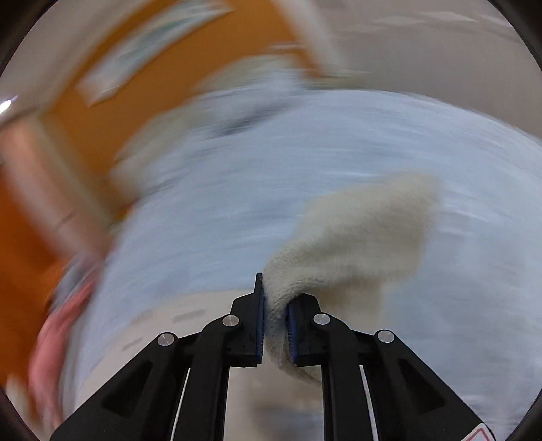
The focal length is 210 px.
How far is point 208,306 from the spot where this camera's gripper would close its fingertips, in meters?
0.279

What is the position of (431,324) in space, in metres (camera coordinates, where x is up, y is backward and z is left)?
(-0.104, -0.161, -0.172)

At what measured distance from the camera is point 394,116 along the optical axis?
461mm

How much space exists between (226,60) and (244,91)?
57.9cm

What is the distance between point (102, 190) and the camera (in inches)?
69.69

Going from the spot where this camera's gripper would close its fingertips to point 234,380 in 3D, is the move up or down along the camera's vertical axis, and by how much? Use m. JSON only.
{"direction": "down", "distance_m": 0.173}

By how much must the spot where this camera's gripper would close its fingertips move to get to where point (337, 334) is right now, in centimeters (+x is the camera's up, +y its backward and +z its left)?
(-0.3, 6.1, -2.3)

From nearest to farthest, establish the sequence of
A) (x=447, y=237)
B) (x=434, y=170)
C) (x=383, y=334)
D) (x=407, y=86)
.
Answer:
(x=383, y=334) < (x=447, y=237) < (x=434, y=170) < (x=407, y=86)

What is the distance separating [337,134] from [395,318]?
0.513 m

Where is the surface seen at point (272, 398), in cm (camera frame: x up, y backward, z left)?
(-20.6, -19.2, -0.1)

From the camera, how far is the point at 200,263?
18.19 inches

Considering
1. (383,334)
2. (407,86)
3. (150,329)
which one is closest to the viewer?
(383,334)

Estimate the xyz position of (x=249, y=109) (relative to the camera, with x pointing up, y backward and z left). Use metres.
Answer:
(0.787, -1.233, 0.150)

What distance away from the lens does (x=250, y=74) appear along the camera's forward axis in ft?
4.354

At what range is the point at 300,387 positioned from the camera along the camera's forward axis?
190mm

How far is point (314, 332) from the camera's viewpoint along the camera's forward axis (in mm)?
74

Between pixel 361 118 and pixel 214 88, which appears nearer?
pixel 361 118

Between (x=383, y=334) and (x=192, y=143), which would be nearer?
(x=383, y=334)

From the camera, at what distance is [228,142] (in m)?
1.135

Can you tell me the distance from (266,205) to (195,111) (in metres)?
1.505

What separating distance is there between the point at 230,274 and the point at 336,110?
0.683 metres

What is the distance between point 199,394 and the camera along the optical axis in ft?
0.146

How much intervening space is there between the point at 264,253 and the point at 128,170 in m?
1.797

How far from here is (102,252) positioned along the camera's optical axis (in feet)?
5.272

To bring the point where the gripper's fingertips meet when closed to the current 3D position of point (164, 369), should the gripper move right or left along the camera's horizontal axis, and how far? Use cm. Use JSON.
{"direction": "left", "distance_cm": 3.7}

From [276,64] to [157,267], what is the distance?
5.581 feet

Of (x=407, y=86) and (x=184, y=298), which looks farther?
(x=407, y=86)
